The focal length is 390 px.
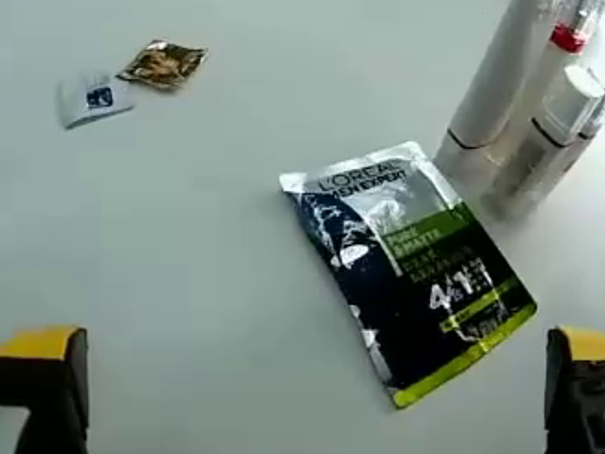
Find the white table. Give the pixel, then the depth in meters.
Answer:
(179, 199), 0.240 meters

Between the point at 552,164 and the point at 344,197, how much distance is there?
141 mm

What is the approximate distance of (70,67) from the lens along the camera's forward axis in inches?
11.58

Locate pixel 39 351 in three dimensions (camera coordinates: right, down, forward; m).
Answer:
(-0.072, 0.038, 0.086)

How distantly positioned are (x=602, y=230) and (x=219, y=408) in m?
0.332

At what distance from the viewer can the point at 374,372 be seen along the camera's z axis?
19.9 cm

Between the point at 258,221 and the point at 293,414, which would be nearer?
the point at 293,414

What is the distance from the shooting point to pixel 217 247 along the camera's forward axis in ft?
0.744

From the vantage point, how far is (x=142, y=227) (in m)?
0.226

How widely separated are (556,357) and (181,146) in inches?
10.00

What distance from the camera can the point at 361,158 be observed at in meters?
0.278

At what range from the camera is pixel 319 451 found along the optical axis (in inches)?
6.81

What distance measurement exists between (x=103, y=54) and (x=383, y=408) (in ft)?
1.206

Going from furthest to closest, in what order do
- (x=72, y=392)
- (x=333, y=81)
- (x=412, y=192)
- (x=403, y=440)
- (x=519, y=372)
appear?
(x=333, y=81)
(x=412, y=192)
(x=519, y=372)
(x=403, y=440)
(x=72, y=392)

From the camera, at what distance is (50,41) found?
12.31 inches

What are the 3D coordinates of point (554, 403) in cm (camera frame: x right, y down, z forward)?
(6.1, 4.8, 7.5)

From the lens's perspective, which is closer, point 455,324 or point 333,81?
point 455,324

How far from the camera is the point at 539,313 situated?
8.90 inches
